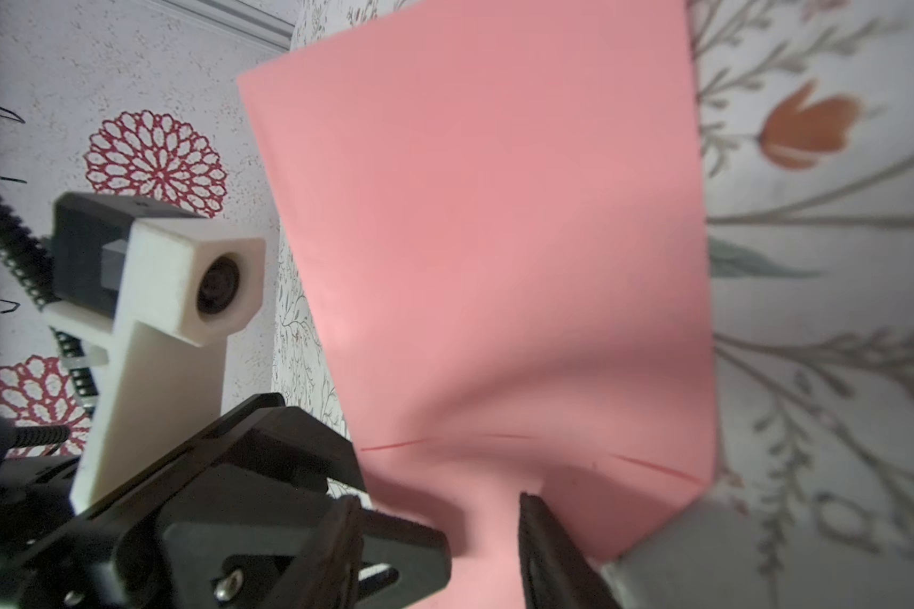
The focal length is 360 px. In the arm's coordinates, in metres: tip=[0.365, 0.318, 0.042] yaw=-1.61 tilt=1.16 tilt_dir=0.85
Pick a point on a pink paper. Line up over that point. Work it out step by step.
Pink paper: pixel (477, 136)
Spot straight below the gripper: (486, 504)
Error right in the image ≈ 0.028 m (as if seen from straight overhead; perspective puts the point's pixel left of the landing spot)
Error up in the image ≈ 0.084 m
Image right, in the arm's axes = (cos(yaw), sin(yaw)) = (cos(-1.61), sin(-1.61)) = (-0.039, -0.999)
Image up, in the arm's axes = (-sin(yaw), cos(yaw)) = (0.999, -0.039)
Move = error right × image right + error up × image up = 0.028 × (-0.039, -0.999) + 0.084 × (0.999, -0.039) = (0.083, -0.031) m
New position = tip + move = (0.365, 0.318) + (0.083, -0.031) = (0.448, 0.287) m
Length of the move = √(0.083² + (-0.031)²) = 0.089 m
Lined up already (within 0.02 m)? 0.089 ≥ 0.02, so no
